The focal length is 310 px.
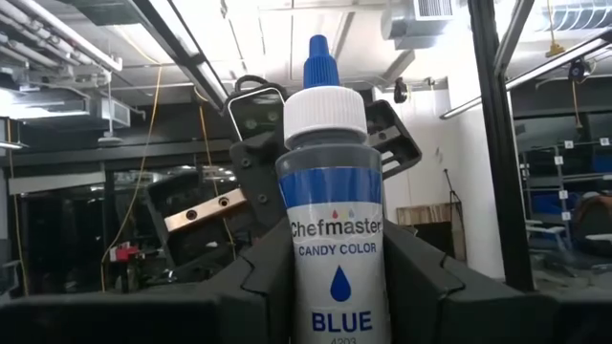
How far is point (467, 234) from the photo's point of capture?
4.766 metres

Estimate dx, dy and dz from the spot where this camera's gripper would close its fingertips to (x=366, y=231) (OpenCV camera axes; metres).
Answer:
(0.006, -0.003, -0.023)

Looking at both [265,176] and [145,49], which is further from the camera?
[145,49]

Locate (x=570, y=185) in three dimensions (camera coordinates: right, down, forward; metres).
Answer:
(3.196, 0.132, 3.728)

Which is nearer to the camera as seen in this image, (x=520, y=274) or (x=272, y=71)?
(x=520, y=274)

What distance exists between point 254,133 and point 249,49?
3.722 metres

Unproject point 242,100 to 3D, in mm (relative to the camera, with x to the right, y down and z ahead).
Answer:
(-50, -57, 236)

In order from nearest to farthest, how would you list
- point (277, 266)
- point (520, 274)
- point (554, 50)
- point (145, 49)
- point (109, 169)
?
point (277, 266), point (520, 274), point (554, 50), point (145, 49), point (109, 169)

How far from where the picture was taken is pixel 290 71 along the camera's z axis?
14.184 ft

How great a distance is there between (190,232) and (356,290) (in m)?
0.132

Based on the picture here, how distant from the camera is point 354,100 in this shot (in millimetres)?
95

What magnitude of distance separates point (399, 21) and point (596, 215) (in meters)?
2.833

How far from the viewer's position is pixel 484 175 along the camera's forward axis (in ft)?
13.970

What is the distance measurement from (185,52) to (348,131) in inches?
82.12

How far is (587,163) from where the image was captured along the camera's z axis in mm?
3888

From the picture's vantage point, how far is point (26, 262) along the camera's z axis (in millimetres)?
4389

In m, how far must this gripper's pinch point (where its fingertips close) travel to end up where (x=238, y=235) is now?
0.102

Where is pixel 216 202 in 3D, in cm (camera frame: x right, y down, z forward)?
(-5.6, 1.7, 18.9)

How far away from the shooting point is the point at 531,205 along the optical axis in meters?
4.050

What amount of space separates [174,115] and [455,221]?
477.3 cm

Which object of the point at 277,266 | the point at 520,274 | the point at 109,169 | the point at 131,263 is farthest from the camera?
the point at 109,169

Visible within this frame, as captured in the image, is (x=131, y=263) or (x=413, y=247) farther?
(x=131, y=263)

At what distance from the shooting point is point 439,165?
4950 millimetres

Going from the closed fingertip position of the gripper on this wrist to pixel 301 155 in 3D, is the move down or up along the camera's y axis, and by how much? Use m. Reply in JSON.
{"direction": "up", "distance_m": 0.025}

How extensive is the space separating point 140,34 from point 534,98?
5.329 meters

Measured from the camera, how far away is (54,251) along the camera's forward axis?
4.421 metres

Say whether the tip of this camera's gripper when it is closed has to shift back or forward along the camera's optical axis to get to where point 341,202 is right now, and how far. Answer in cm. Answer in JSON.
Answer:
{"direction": "back", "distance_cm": 2.4}
